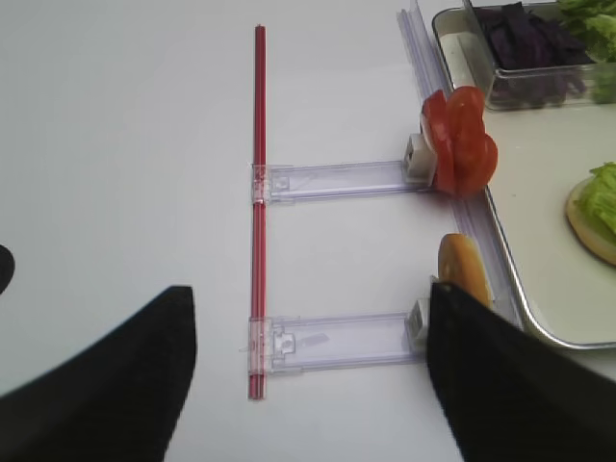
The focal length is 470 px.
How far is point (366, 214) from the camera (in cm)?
39.2
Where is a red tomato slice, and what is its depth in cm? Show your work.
Location: (435, 127)
Opposite edges: (431, 95), (445, 192)
Apparent size = sqrt((445 - 431)^2 + (192 - 95)^2) = 98 px
Actual size ≈ 7.8 cm
Distance from the camera = focal length * actual size / apparent size = 470 * 7.8 / 98 = 37.4 cm
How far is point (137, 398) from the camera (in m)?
0.08
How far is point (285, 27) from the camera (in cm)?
53.2
